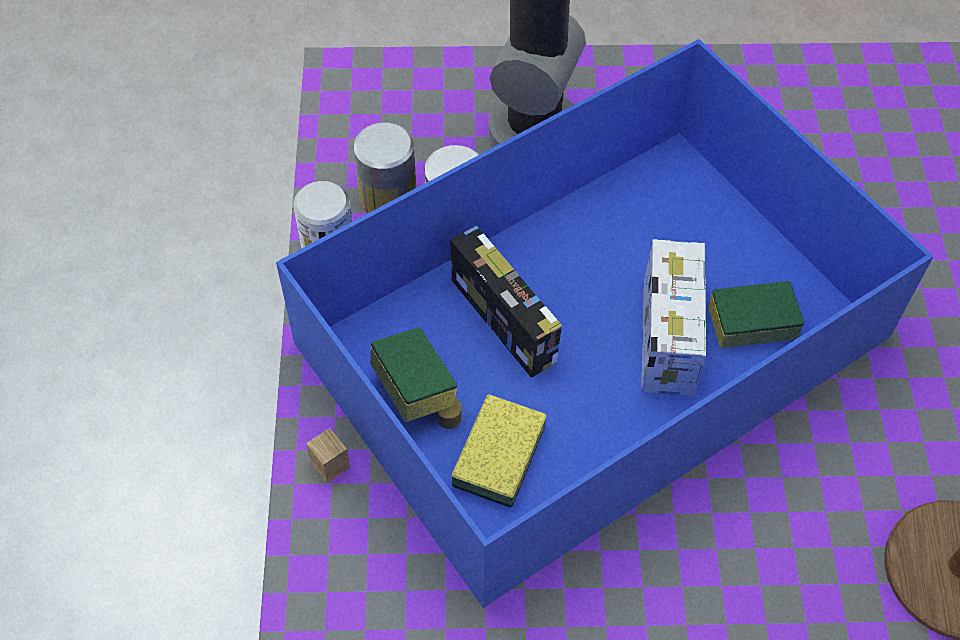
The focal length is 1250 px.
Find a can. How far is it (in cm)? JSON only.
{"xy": [384, 164], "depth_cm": 151.9}
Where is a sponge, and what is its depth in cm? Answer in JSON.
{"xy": [755, 314], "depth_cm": 149.0}
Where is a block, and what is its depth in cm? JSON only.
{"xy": [328, 455], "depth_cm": 137.8}
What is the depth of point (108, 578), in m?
2.083
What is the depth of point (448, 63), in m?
1.760
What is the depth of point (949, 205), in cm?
163.0
